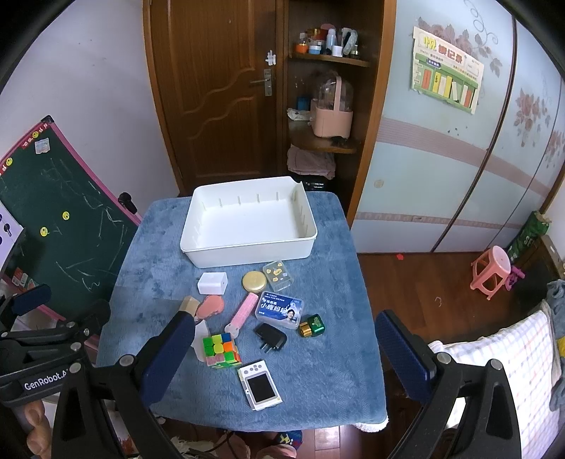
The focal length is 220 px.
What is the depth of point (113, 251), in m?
0.606
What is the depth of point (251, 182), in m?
0.599
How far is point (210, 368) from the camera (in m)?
0.366
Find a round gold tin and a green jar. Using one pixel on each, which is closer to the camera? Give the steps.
Round gold tin: at (255, 281), depth: about 47.5 cm
Green jar: at (313, 326), depth: about 39.1 cm
Compare the depths: 39.1 < 47.5
Answer: green jar
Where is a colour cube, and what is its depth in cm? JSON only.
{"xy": [221, 350], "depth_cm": 34.3}
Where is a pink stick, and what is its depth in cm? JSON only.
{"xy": [244, 313], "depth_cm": 42.1}
